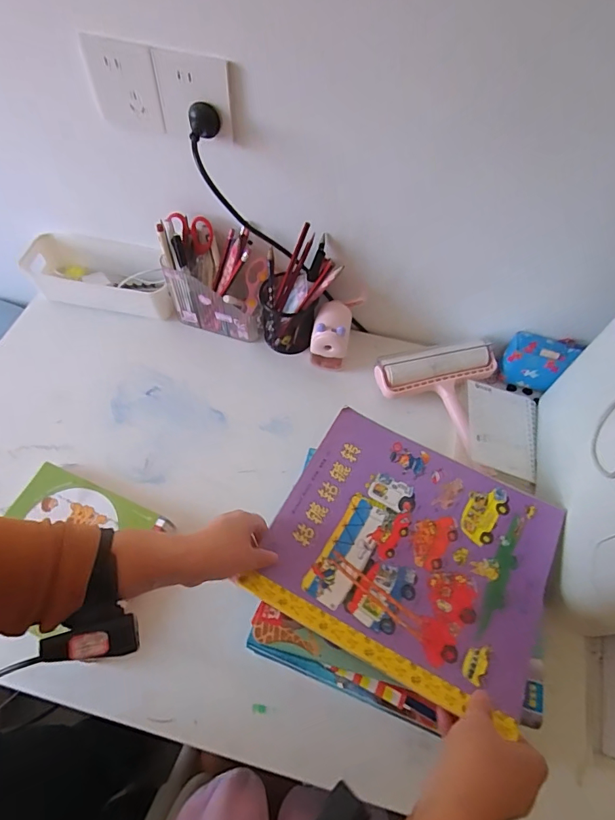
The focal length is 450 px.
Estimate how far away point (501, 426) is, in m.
0.65
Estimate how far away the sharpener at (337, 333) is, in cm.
68.8
